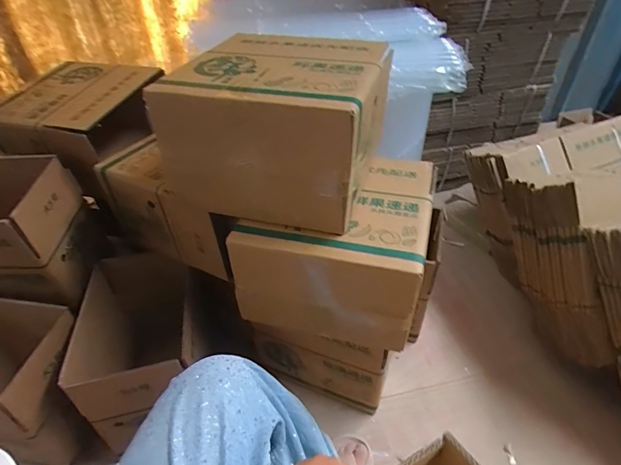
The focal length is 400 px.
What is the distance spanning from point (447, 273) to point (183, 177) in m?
0.815

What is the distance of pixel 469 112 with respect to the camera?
4.374ft

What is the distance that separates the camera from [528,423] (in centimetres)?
85.1

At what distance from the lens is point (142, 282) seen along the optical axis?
0.862 metres

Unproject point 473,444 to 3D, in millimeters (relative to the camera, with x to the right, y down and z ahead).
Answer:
(340, 442, 825)

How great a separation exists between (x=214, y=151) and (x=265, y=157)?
0.281ft

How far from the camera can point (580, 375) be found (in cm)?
92.8

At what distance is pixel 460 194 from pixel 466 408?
77.3 cm

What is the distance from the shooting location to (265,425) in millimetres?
484

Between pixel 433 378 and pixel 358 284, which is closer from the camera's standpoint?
pixel 358 284

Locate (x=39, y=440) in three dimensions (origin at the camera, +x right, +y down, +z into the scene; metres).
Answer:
(-0.474, 0.364, 0.693)

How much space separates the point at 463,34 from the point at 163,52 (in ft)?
3.170

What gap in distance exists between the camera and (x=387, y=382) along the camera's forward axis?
3.089 feet

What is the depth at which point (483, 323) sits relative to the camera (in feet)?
3.450

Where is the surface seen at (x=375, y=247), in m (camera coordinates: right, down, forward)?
(0.096, 0.022, 0.580)

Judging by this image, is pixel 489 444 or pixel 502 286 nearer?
pixel 489 444

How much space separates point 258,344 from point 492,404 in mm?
541

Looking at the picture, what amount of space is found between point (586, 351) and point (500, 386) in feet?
0.651

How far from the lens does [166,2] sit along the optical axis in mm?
1332

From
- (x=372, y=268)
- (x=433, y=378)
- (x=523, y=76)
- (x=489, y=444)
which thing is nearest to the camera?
(x=372, y=268)

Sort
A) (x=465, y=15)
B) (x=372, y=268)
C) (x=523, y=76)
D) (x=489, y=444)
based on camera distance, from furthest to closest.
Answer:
(x=523, y=76)
(x=465, y=15)
(x=489, y=444)
(x=372, y=268)

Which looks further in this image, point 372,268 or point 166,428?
point 372,268

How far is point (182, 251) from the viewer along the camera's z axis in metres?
0.797
